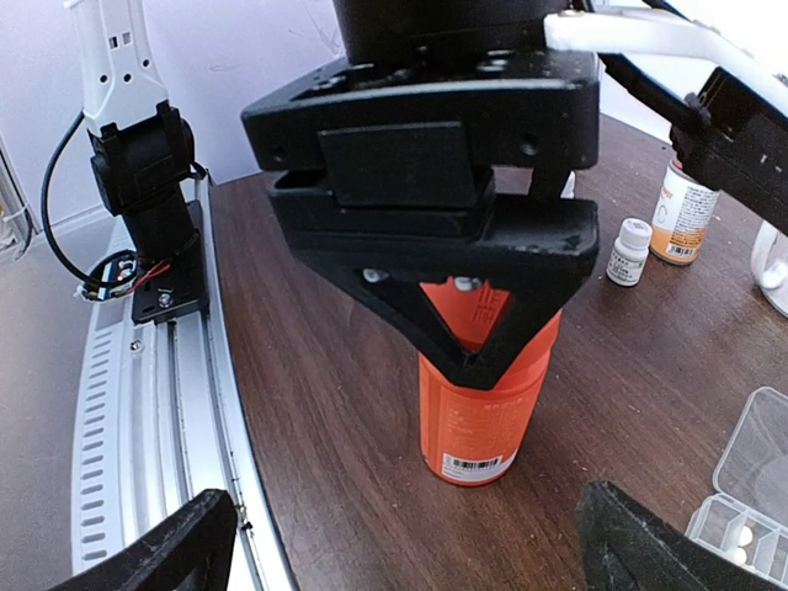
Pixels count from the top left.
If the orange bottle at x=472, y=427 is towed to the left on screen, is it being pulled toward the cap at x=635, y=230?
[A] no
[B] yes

A

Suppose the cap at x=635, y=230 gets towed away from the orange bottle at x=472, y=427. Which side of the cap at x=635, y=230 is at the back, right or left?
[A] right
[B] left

B

